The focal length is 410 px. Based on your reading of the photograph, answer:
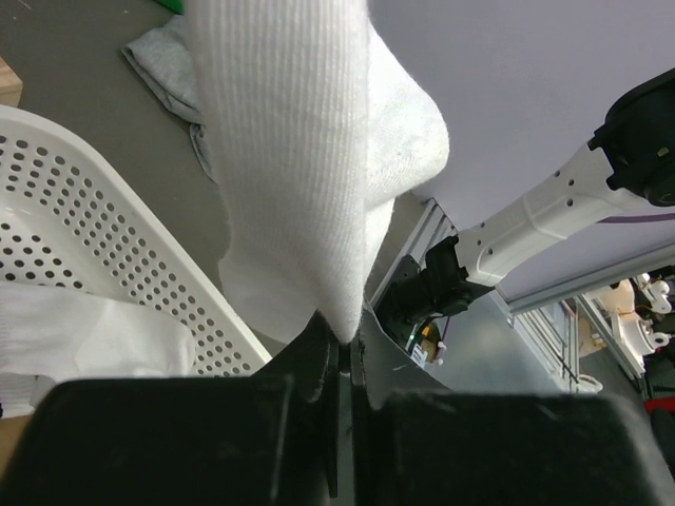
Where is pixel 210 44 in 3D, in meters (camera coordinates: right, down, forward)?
(-0.023, -0.037, 0.072)

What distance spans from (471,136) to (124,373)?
2.222ft

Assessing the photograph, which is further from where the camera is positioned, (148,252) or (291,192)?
(148,252)

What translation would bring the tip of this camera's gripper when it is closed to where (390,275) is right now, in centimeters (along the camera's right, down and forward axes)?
(7.4, 1.5, 49.4)

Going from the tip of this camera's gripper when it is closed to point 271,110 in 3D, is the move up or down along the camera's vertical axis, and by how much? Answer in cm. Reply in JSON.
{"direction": "up", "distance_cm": 4.6}

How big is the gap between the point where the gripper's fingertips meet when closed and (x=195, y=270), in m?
0.204

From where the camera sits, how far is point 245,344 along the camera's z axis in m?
0.327

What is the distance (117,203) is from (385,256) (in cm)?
43.0

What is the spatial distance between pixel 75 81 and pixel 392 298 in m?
0.457

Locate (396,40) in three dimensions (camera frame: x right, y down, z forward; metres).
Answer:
(0.094, -0.376, 0.722)

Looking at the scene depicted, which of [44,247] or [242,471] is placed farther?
[44,247]

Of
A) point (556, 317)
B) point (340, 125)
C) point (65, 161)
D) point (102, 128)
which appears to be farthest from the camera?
point (556, 317)

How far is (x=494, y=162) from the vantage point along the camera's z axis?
30.44 inches

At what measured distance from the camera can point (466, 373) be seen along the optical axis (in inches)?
26.56

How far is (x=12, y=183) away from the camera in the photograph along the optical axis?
1.016 ft

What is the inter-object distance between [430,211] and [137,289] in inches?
24.08

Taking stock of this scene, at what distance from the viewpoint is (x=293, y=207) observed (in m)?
0.090

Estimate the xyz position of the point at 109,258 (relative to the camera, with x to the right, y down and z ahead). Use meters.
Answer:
(-0.191, 0.004, 0.335)

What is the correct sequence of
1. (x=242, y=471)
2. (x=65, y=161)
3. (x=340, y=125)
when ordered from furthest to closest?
(x=65, y=161) > (x=340, y=125) > (x=242, y=471)

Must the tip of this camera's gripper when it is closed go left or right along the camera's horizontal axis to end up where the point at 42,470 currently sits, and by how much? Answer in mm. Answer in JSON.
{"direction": "left", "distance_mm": 23}

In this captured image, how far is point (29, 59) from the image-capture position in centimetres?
38.7

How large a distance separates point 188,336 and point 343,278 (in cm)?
27.9

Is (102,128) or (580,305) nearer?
(102,128)

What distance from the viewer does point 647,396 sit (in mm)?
3731

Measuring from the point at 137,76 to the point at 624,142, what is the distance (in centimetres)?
50.4

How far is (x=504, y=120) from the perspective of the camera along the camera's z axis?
2.373ft

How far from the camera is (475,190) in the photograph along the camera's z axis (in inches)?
32.18
